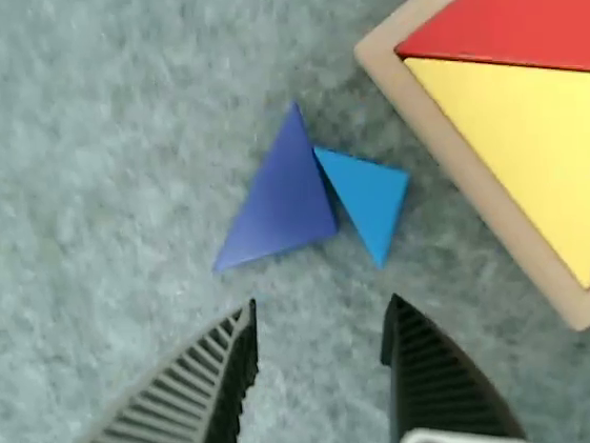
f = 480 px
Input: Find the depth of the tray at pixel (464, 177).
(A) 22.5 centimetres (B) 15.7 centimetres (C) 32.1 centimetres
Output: B
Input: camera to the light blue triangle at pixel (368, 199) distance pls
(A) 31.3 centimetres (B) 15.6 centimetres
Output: B
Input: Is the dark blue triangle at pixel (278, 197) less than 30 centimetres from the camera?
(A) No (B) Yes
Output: B
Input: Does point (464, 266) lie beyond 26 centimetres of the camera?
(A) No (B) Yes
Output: A
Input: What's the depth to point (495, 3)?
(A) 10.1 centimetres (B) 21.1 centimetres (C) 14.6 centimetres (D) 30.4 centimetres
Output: C
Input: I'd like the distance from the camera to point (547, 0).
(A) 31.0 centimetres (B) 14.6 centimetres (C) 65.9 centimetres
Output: B
